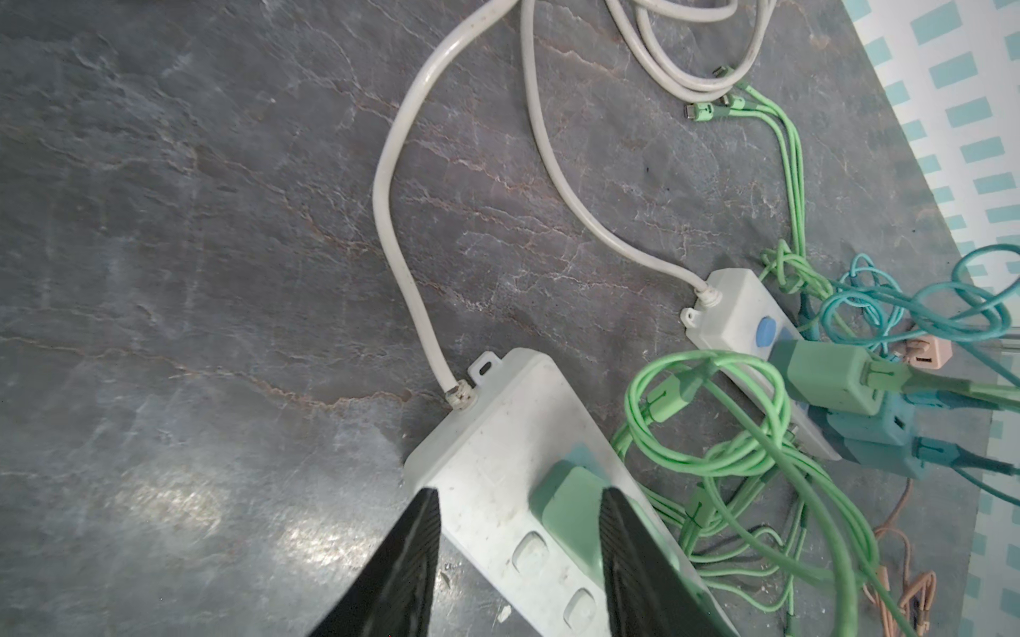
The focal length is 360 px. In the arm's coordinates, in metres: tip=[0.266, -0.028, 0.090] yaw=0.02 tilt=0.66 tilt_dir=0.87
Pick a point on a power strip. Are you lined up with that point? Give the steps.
Power strip: pixel (494, 447)
Going straight down, the gripper lands at: (451, 447)
Offset right in the picture ≈ 0.017 m
Offset up in the picture ≈ -0.002 m
Picture right, in the arm's axes = (cos(yaw), sin(yaw)) = (cos(0.02), sin(0.02)) = (1.000, 0.020)
Picture up, in the arm's axes = (-sin(yaw), cos(yaw)) = (-0.020, 1.000)
Move = offset right · picture right + offset up · picture up = 0.017 · (1.000, 0.020) + (-0.002) · (-0.020, 1.000) = (0.017, -0.002) m
New position = tip + move = (0.266, -0.028) + (0.017, -0.002) = (0.283, -0.030) m
Distance to move = √(0.017² + (-0.002)²) = 0.017 m
Lined up (within 0.02 m)? 0.017 < 0.02, so yes
